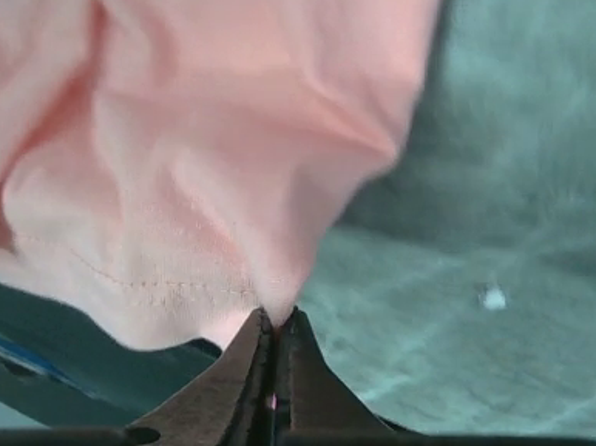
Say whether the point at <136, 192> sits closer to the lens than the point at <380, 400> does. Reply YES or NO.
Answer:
YES
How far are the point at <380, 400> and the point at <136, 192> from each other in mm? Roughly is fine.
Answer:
126mm
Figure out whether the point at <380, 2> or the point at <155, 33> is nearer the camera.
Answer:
The point at <380, 2>
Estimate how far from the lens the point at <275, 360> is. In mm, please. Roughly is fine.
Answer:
110mm
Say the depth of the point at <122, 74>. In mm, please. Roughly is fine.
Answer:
180mm
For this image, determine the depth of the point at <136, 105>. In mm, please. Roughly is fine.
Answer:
175mm
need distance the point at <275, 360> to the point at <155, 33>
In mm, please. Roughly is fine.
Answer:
107mm
